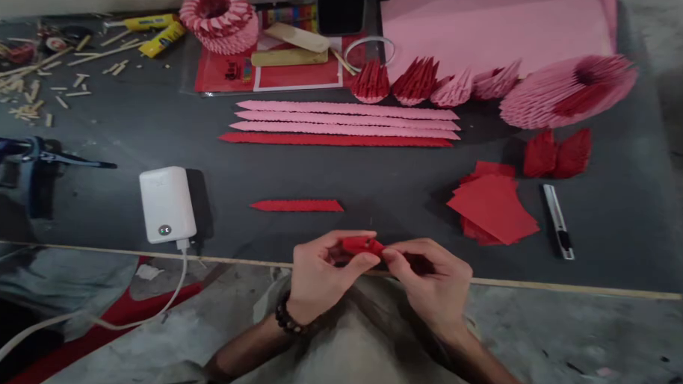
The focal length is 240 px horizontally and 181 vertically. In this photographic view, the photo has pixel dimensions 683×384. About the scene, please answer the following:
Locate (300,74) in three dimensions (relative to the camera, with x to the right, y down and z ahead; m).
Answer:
(-0.069, -0.266, 0.368)

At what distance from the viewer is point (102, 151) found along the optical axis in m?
0.382

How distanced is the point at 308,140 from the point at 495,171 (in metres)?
0.282

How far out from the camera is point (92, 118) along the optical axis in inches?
15.03

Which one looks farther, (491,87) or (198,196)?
(198,196)

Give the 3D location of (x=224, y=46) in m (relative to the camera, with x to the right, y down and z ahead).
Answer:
(-0.199, -0.329, 0.346)

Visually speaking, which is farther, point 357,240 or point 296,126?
point 296,126

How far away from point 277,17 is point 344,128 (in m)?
0.307

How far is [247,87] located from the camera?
369 millimetres

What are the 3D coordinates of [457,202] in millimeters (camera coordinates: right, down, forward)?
(155, 16, 344)

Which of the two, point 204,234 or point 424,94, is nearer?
point 424,94

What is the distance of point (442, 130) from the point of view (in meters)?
0.357

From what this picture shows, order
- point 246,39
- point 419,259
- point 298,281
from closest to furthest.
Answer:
point 298,281 → point 419,259 → point 246,39

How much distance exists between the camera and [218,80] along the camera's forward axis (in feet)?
1.215

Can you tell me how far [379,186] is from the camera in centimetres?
36.4

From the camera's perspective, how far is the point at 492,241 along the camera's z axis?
1.154 feet

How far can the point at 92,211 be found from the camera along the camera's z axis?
0.396 m

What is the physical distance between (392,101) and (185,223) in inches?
16.24

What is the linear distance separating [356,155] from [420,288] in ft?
0.764

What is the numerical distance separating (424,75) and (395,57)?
5.01 inches

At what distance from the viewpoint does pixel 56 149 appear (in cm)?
38.7

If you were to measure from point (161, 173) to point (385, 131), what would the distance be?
1.210ft

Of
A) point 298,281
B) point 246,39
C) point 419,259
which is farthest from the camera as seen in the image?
point 246,39
